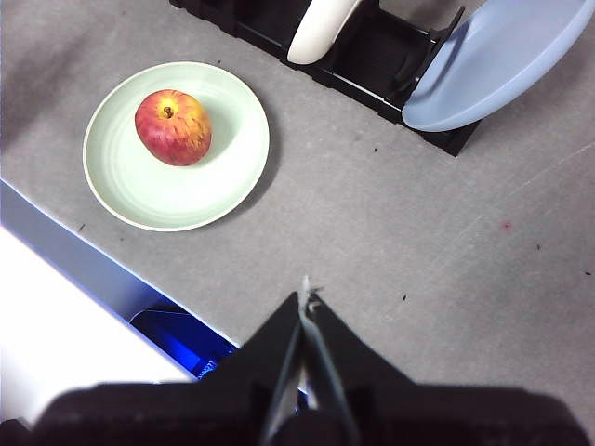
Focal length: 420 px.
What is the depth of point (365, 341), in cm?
41.3
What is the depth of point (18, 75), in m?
0.507
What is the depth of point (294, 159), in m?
0.470
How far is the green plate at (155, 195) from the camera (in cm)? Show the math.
Physical size: about 19.6 cm
Edge pixels: (84, 146), (268, 146)
Size in pixels = 268 - 84 = 184 px
Distance from the camera = focal length * physical size / size in pixels = 420 * 19.6 / 184 = 44.7 cm
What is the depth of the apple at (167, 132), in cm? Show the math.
Physical size: about 6.9 cm
Edge pixels: (148, 149), (200, 105)
Size in pixels = sqrt((200 - 148)^2 + (149 - 105)^2) = 68 px
Distance from the camera = focal length * physical size / size in pixels = 420 * 6.9 / 68 = 42.6 cm
